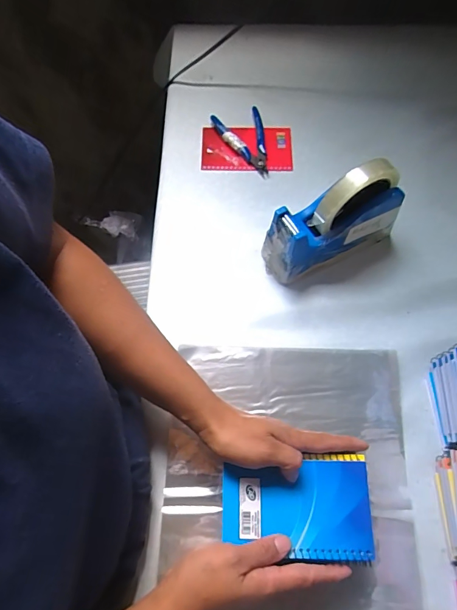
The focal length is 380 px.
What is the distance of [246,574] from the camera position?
0.28 m

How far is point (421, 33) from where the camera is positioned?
0.68m

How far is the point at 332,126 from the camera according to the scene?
0.57 m

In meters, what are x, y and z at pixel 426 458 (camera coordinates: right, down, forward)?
(0.212, 0.164, 0.391)

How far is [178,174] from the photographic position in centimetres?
56.2

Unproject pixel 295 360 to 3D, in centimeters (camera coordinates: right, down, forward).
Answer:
(7.8, 6.6, 43.4)

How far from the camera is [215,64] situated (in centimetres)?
62.5

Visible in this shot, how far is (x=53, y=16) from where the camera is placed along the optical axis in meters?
0.80

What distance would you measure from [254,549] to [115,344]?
0.20 metres

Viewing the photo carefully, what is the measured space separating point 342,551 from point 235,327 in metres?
0.25

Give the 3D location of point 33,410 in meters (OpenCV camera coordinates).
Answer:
(-0.098, 0.053, 0.188)

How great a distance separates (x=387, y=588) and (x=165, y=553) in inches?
8.61

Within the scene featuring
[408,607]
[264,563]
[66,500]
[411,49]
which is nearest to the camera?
[66,500]

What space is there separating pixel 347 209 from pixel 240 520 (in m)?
0.34

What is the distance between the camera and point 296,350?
43.9 centimetres

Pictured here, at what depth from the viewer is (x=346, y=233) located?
0.44 metres

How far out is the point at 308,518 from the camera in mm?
321

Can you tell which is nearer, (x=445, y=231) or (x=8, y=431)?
(x=8, y=431)

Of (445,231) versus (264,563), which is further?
(445,231)

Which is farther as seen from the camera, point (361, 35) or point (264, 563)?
point (361, 35)

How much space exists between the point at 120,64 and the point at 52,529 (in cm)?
91.9

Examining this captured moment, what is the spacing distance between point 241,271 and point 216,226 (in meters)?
0.08

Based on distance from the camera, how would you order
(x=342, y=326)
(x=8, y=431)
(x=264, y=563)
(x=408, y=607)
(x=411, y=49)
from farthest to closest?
(x=411, y=49), (x=342, y=326), (x=408, y=607), (x=264, y=563), (x=8, y=431)
